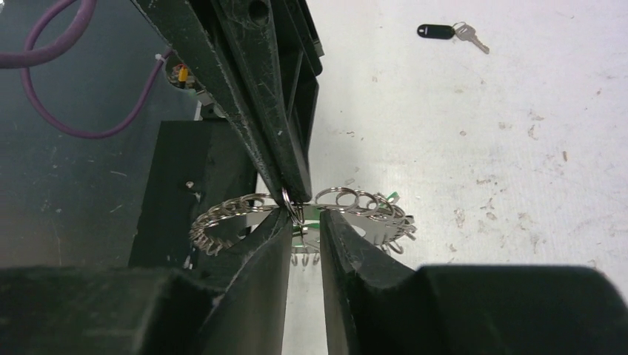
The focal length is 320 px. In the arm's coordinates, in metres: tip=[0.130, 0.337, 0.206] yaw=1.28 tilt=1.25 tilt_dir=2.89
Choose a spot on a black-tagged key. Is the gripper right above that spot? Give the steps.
Black-tagged key: at (430, 31)
Where the gripper would land: (306, 218)
Gap right in the picture ~ 0.141 m
Gap up in the picture ~ 0.298 m
Picture right, in the arm's axes = (cos(yaw), sin(yaw)) = (cos(1.28), sin(1.28)) = (0.287, 0.958)
Picture up, in the arm's axes = (-sin(yaw), cos(yaw)) = (-0.958, 0.287)
Move = gap right * picture right + gap up * picture up = 0.141 * (0.287, 0.958) + 0.298 * (-0.958, 0.287) = (-0.245, 0.221) m
New position = tip + move = (0.130, 0.337) + (-0.245, 0.221) = (-0.115, 0.558) m
Length of the move = sqrt((-0.245)**2 + 0.221**2) = 0.330 m
Lined up (within 0.02 m)? 0.330 >= 0.02, so no
